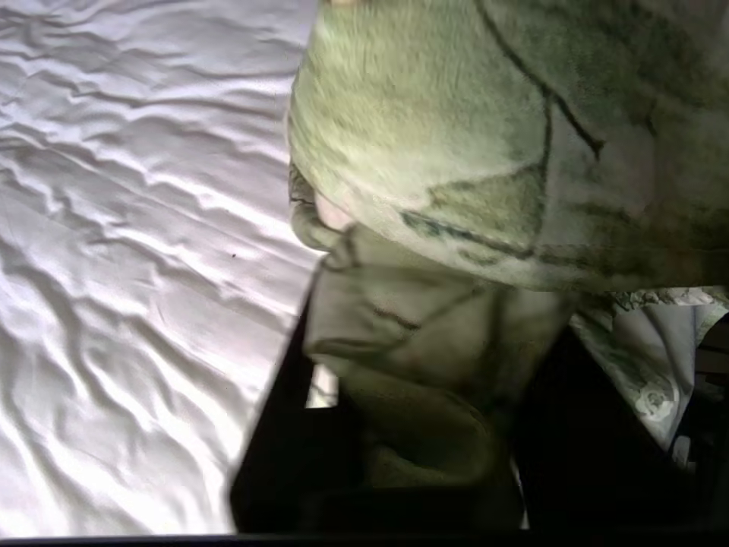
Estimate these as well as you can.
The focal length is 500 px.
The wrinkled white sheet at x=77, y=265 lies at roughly 44.3 centimetres from the camera.
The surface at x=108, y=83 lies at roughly 50.4 centimetres from the camera.
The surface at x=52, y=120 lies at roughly 50.0 centimetres from the camera.
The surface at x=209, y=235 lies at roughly 43.7 centimetres from the camera.
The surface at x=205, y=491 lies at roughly 37.1 centimetres from the camera.
